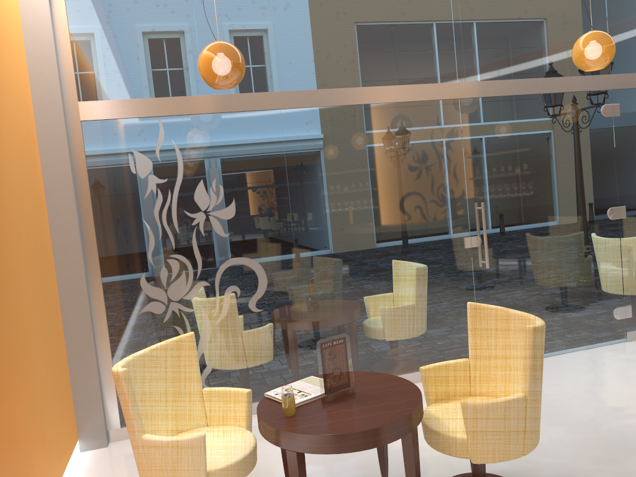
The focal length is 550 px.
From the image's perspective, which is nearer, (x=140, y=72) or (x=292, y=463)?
(x=292, y=463)

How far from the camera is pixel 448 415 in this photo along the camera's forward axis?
121 inches

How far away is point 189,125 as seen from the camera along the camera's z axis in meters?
4.36

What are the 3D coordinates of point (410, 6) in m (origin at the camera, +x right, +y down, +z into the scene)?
(0.80, -2.01, 4.78)

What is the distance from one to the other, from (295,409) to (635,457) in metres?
2.13

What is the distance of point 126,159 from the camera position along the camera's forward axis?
4260mm

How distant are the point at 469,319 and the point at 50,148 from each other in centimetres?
318

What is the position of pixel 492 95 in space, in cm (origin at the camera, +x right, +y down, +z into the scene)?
(158, -130, 501)

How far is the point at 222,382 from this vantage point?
4525 mm

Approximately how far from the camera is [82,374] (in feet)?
13.7

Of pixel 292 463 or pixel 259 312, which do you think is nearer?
pixel 292 463

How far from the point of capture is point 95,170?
13.8ft

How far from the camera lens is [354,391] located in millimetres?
2969

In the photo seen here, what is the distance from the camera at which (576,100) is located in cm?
525

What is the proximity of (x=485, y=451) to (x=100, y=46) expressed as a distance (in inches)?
150

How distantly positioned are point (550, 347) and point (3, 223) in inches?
185

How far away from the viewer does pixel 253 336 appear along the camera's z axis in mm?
4572

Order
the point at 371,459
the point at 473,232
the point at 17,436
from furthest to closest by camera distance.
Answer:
the point at 473,232 > the point at 371,459 > the point at 17,436

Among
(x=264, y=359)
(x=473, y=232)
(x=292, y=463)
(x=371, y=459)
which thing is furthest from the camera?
(x=473, y=232)

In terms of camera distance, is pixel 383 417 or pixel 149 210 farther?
pixel 149 210

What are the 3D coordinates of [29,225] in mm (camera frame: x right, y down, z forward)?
(-1848, -82, 3528)

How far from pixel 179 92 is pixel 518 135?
3050 millimetres

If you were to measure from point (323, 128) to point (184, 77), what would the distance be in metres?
1.19
